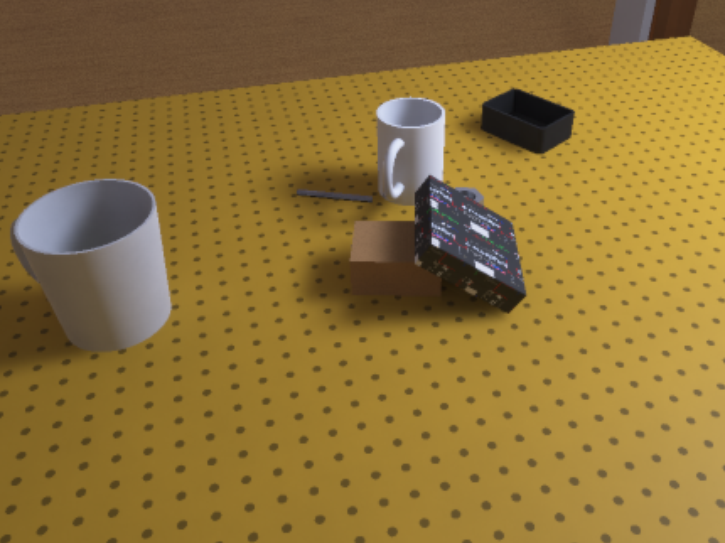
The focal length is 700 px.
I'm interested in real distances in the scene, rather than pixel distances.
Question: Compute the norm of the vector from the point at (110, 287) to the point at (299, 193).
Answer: 0.247 metres.

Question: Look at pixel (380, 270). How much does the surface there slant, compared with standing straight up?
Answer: 2 degrees.

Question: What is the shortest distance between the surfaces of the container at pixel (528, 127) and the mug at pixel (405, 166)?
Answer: 0.118 metres.

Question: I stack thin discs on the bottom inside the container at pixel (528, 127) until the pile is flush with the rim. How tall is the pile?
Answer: 0.030 metres.

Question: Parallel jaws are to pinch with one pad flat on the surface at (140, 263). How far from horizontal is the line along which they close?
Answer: 4 degrees.

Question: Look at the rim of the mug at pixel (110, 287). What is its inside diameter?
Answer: 0.092 metres.

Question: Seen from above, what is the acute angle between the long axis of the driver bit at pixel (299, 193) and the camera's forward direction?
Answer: 76 degrees.

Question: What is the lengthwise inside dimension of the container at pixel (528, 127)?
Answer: 0.085 metres.

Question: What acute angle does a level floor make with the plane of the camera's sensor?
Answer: 51 degrees.

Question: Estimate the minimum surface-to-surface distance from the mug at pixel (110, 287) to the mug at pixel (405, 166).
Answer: 0.203 metres.

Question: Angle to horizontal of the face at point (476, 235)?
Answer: 34 degrees.

